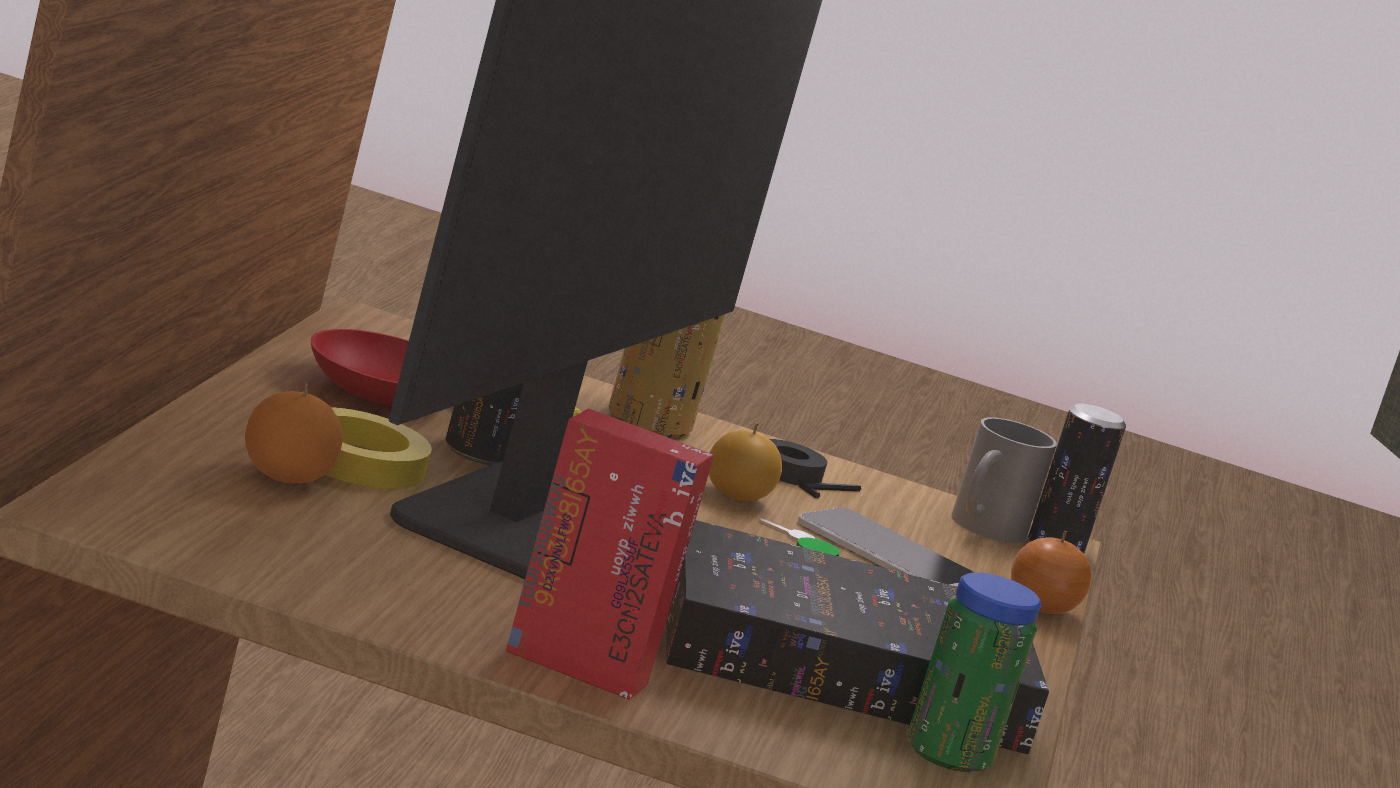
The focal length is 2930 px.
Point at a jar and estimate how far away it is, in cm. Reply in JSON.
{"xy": [974, 672], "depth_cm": 206.2}
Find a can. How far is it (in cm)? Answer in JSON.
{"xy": [1078, 475], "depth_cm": 261.7}
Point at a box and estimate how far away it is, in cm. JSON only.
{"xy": [818, 628], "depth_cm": 213.6}
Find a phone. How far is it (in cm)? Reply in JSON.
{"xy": [881, 545], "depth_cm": 250.9}
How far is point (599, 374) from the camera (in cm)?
619.4
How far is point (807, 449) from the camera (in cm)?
268.3
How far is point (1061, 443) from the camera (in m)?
2.628
